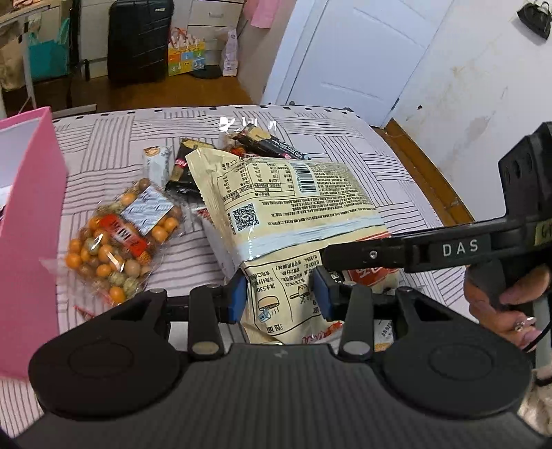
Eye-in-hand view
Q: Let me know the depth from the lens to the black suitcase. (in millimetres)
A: 977
